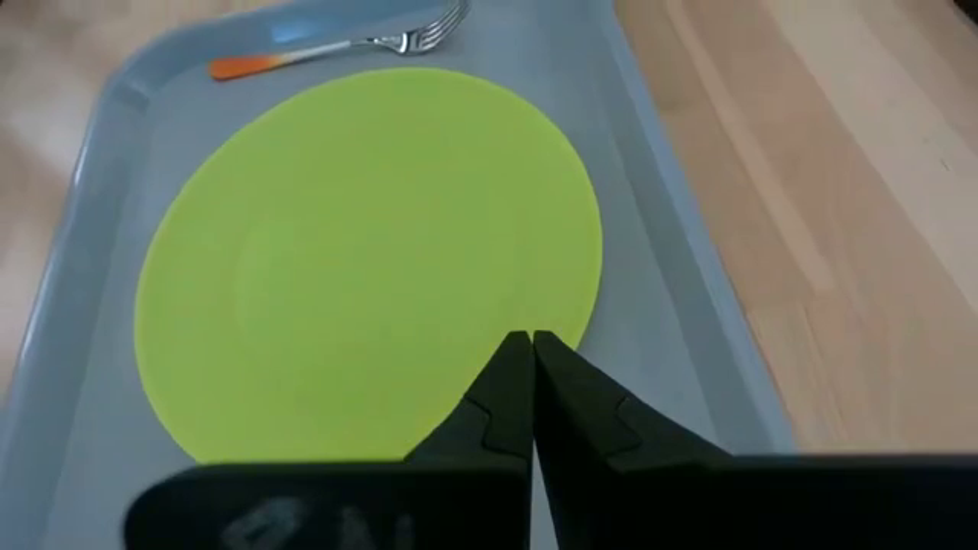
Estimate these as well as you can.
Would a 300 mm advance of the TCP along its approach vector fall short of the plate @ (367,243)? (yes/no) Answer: no
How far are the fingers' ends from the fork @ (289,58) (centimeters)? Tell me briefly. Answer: Straight-line range from the fingertips to the fork @ (289,58): 35.1 cm.
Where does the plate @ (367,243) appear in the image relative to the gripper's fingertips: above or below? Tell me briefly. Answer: In the image, the plate @ (367,243) is above the gripper's fingertips.
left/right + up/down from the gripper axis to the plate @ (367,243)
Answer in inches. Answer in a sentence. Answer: It's 3.0 in left and 0.9 in down in the gripper's frame.
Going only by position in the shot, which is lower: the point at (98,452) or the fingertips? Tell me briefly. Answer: In the shot, the point at (98,452) appears lower than the fingertips.
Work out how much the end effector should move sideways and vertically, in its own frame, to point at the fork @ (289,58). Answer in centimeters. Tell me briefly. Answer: It's 15.8 cm left and 7.9 cm up.
